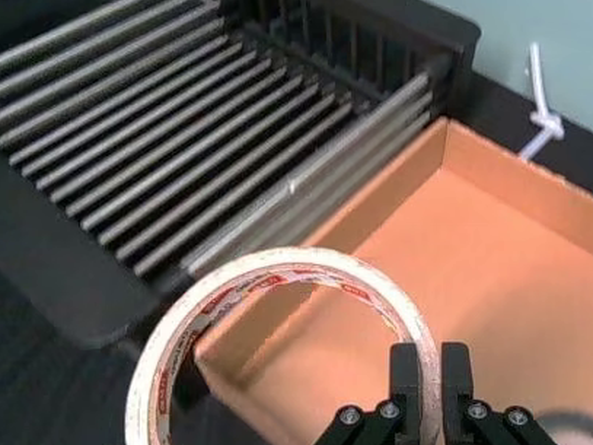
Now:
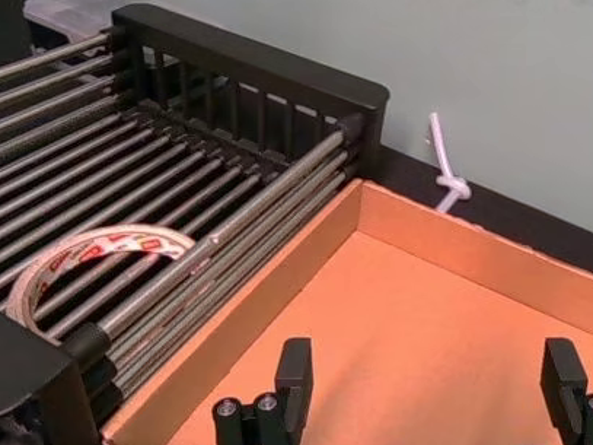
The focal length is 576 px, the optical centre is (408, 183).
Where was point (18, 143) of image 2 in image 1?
[137, 67]
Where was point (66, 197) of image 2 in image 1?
[178, 120]
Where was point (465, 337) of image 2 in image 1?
[535, 288]
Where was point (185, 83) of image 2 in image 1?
[284, 9]
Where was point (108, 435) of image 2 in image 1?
[199, 352]
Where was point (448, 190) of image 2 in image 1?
[540, 129]
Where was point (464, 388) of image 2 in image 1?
[525, 339]
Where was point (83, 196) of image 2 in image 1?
[193, 118]
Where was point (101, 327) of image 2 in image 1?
[186, 268]
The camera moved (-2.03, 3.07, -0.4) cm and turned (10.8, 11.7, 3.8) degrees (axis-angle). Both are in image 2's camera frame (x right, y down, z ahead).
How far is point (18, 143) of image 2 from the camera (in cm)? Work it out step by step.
In image 1: (137, 67)
Lens distortion: small
Without the rotation = (137, 67) rotated by (-10.8, -11.7, -3.8) degrees = (-22, 194)
Parallax in y = 194 − 143 = 51 px
Pixels from centre = 194 − 183 = 11 px
Depth = (focal length × move down − pixels from centre × move ahead) ÷ parallax = (576 × 3.07 − 11 × (-0.4)) ÷ 51 = (1768.32 − (-4.4)) ÷ 51 = 1772.72 ÷ 51 = 34.8 cm
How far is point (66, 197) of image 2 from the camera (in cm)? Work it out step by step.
In image 1: (178, 120)
Lens distortion: small
Without the rotation = (178, 120) rotated by (-10.8, -11.7, -3.8) degrees = (27, 250)
Parallax in y = 250 − 197 = 53 px
Pixels from centre = 250 − 183 = 67 px
Depth = (focal length × move down − pixels from centre × move ahead) ÷ parallax = (576 × 3.07 − 67 × (-0.4)) ÷ 53 = (1768.32 − (-26.8)) ÷ 53 = 1795.12 ÷ 53 = 33.9 cm
